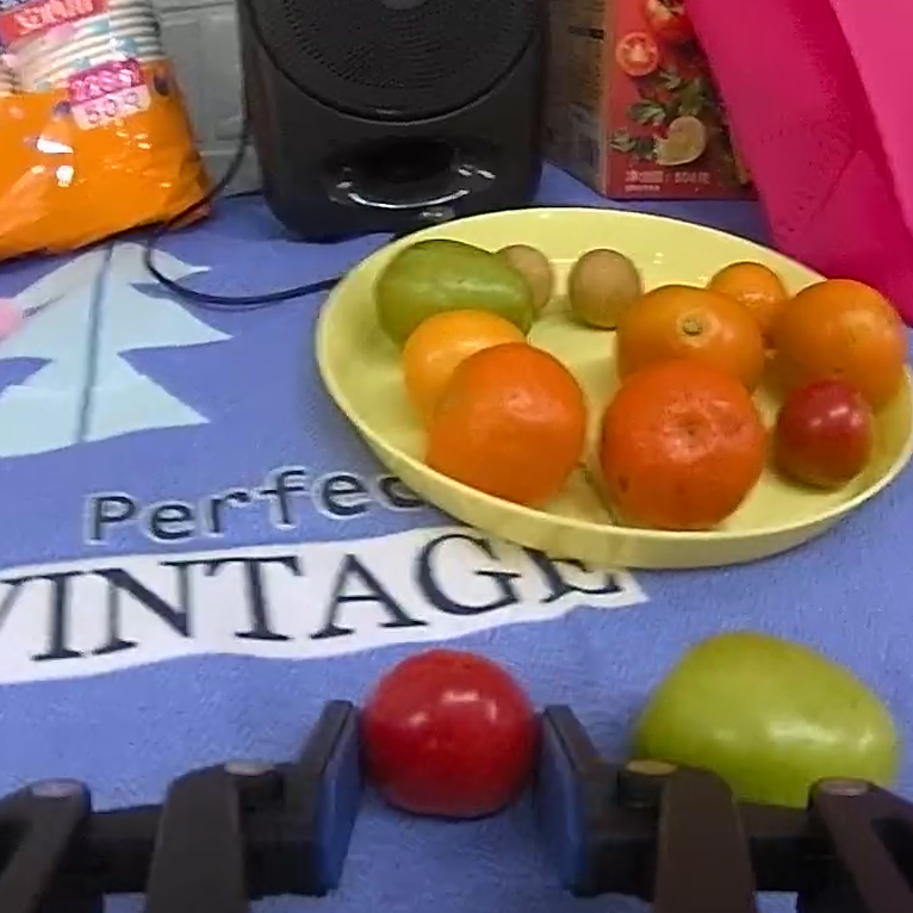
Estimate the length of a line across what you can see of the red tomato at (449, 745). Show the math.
Real size ≈ 2.8 cm
Opposite edges: (449, 650), (449, 819)
Size in the image = 819 - 650 = 169 px
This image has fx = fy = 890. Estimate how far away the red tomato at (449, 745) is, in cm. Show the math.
Distance from the camera = focal length * real size / size in the image = 890 * 2.8 / 169 = 14.7 cm
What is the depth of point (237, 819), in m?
0.088
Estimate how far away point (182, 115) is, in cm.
35.5
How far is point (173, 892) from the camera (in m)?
0.072
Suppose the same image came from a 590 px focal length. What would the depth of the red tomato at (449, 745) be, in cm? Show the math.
Distance from the camera = focal length * real size / size in the image = 590 * 2.8 / 169 = 9.8 cm
